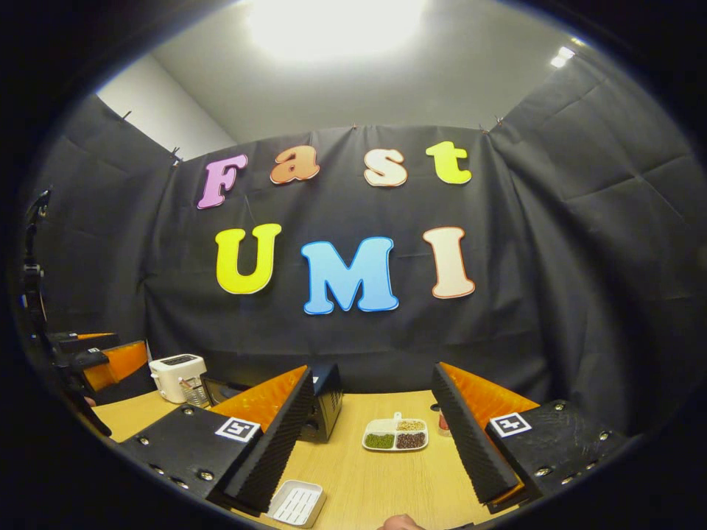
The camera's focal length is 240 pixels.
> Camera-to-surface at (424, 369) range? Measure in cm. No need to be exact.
About 70 cm.
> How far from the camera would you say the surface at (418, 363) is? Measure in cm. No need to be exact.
Roughly 71 cm from the viewpoint.
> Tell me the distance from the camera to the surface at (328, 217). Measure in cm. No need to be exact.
That's 86 cm.
